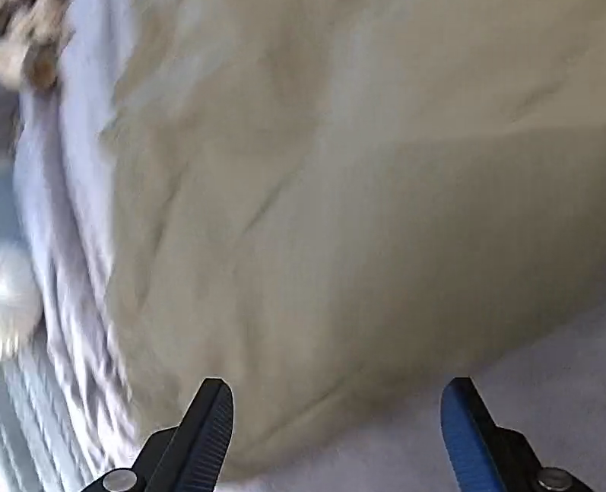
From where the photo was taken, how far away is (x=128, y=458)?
89.4cm

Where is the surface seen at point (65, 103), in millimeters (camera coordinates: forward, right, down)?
(832, -482, -291)

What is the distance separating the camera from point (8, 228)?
145.7 centimetres

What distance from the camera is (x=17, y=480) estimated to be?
3.769 ft

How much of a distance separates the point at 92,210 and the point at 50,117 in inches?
11.54

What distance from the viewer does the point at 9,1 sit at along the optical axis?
776 millimetres

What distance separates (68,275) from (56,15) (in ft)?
1.64

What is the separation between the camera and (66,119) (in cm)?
84.1

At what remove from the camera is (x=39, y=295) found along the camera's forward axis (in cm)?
127.3

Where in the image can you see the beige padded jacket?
[423,96]

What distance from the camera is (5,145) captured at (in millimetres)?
1982

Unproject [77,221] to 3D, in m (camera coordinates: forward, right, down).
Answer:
(0.858, -0.448, -0.053)

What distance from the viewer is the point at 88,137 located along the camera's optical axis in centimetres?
67.2
